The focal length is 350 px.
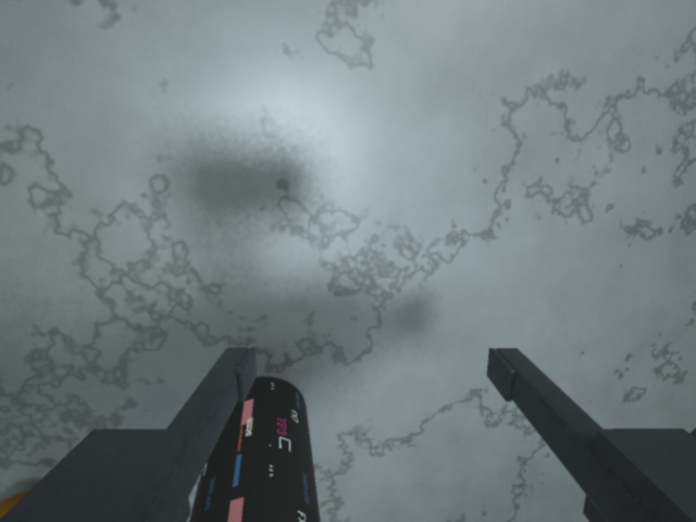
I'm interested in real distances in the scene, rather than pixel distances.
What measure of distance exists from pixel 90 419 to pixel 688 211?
1.303ft

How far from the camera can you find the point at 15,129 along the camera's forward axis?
156 millimetres

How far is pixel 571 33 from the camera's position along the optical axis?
0.192m

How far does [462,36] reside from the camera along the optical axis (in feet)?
0.597

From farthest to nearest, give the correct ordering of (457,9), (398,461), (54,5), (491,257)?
(398,461) > (491,257) > (457,9) > (54,5)

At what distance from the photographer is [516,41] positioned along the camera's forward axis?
188 millimetres

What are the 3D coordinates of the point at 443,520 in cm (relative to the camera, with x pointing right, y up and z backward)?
(7.3, -20.0, -27.1)

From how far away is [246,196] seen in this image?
7.16 inches

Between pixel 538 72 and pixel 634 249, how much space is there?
13.9 cm

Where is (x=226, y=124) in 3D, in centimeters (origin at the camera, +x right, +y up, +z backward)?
(-5.9, 6.7, -17.2)

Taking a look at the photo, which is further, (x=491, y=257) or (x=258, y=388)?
(x=491, y=257)

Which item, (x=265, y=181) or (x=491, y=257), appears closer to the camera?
(x=265, y=181)

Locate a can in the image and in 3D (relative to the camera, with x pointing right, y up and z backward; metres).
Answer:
(261, 461), at (-0.036, -0.083, -0.146)

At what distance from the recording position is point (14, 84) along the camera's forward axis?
0.152 meters

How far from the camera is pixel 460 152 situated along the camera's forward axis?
7.79 inches

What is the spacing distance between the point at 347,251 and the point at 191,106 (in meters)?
0.106

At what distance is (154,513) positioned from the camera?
0.212ft

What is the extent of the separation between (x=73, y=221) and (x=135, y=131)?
0.053m
